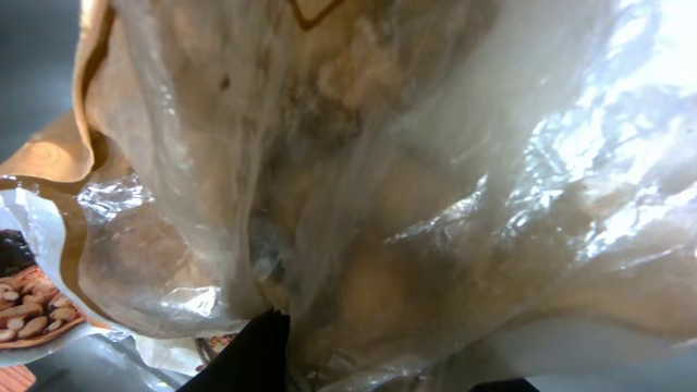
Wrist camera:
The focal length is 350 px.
Operator: Are the camera and pixel (98, 359) more than 250 mm apart?
[A] Yes
[B] No
Robot: B
Operator: Need depth of pixel (246, 353) from the camera.
[A] 65 mm
[B] 26 mm
[C] 42 mm
Robot: A
Operator: Tell me the distance from the camera to pixel (298, 376).
[A] 653 mm
[B] 326 mm
[C] 81 mm
[D] 163 mm
Robot: C
Operator: Which of pixel (230, 363) and pixel (130, 357) is at the greater distance from the camera?
[A] pixel (230, 363)
[B] pixel (130, 357)
Robot: B
Operator: Work out how far pixel (233, 348) is from the camera's viewpoint.
[A] 66 mm
[B] 254 mm
[C] 130 mm
[D] 498 mm
Robot: A
Operator: how far away is pixel (130, 357) from pixel (233, 348)
[A] 132 mm
[B] 290 mm
[C] 196 mm
[D] 89 mm
Robot: A
